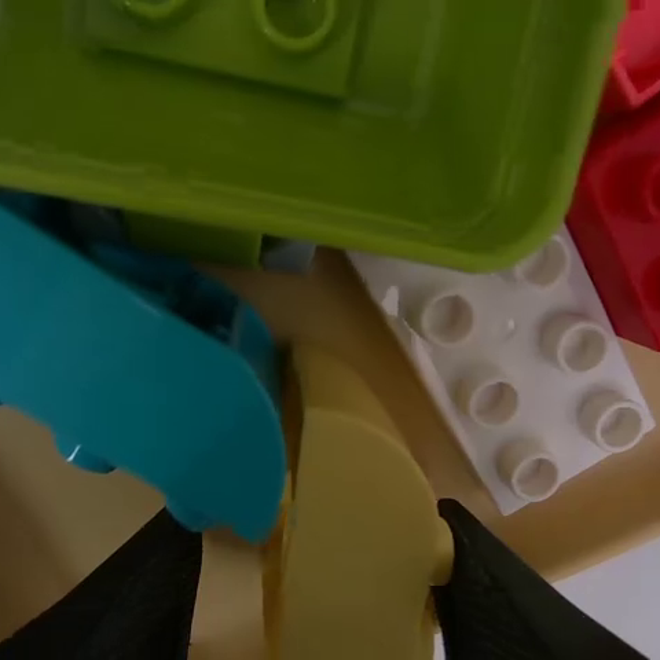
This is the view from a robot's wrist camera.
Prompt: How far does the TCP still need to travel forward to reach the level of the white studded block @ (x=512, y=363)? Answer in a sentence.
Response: In the gripper's forward direction, the gap from the tips to the white studded block @ (x=512, y=363) measures 0.007 metres.

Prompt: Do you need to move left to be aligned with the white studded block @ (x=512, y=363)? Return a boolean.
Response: False

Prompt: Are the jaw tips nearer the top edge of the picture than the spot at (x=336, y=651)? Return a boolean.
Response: True.

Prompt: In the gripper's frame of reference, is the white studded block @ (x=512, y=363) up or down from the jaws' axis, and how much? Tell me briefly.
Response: The gripper should go 0.030 metres up.

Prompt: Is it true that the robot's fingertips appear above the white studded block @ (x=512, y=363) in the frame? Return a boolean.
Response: False.

